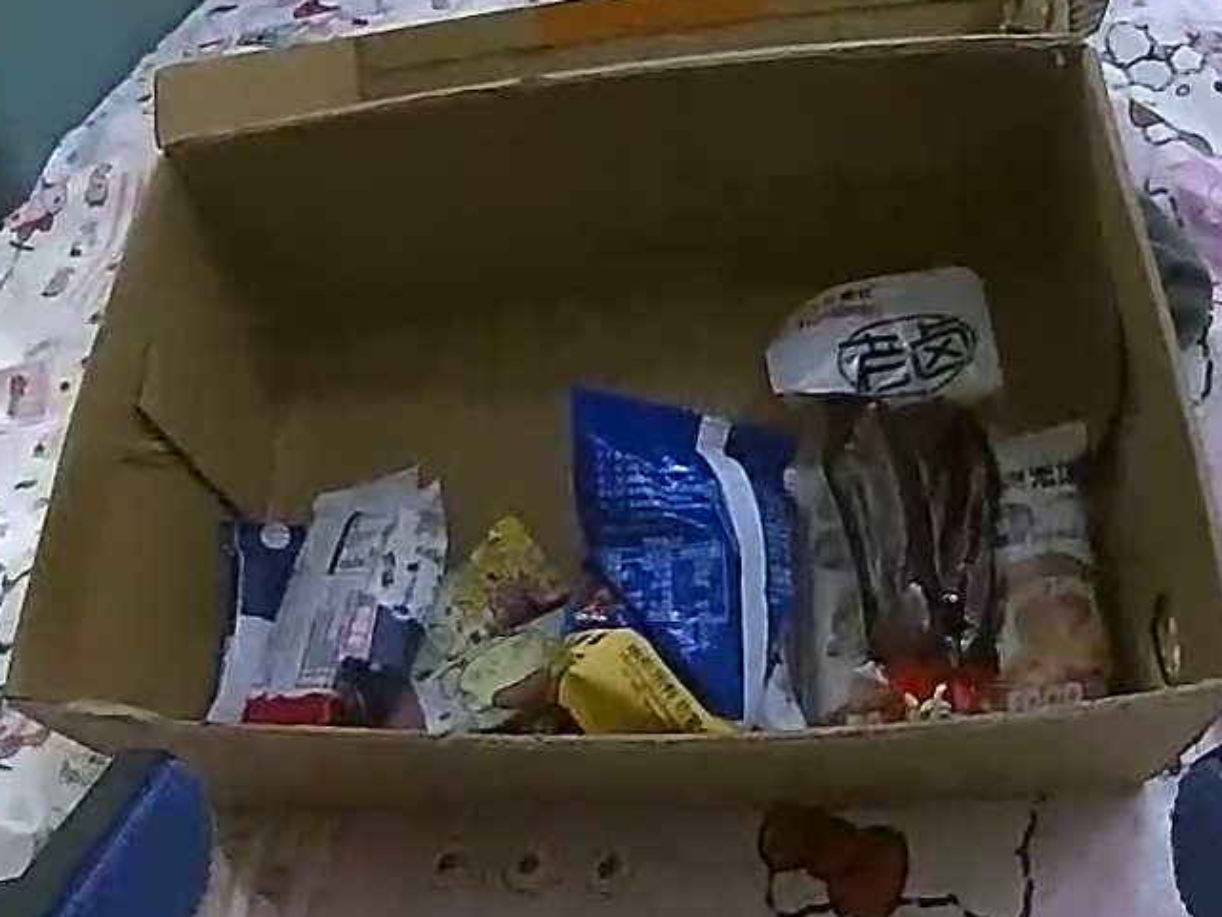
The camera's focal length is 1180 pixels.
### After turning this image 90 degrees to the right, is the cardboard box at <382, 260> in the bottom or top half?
top

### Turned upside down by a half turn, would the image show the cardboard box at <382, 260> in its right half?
yes

